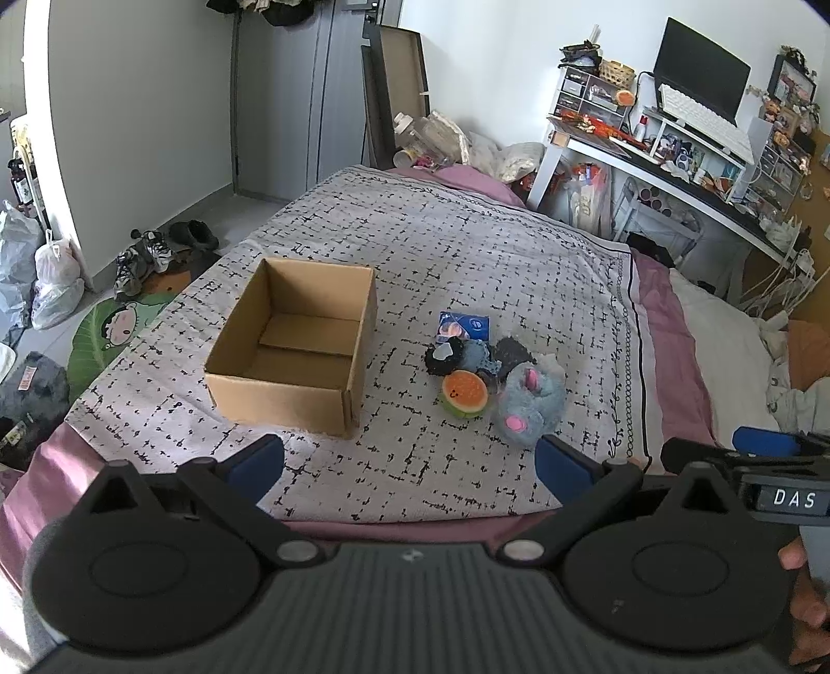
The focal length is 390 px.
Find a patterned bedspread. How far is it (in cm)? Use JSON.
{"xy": [467, 249], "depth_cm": 72.3}
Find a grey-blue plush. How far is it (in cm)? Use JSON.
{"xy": [529, 405], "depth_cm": 39.7}
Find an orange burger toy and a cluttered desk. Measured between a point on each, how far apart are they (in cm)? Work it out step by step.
Orange burger toy: pixel (465, 393), depth ≈ 43.4 cm
Cluttered desk: pixel (675, 156), depth ≈ 90.2 cm
Gap across the image ≈ 101.7 cm
Depth gap = 90.2 − 43.4 = 46.8 cm
Straight-line distance = √(gap across the image² + depth gap²) = √(101.7² + 46.8²) = 112.0 cm
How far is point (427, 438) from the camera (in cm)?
42.3
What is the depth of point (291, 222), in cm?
70.9
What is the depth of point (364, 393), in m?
0.467
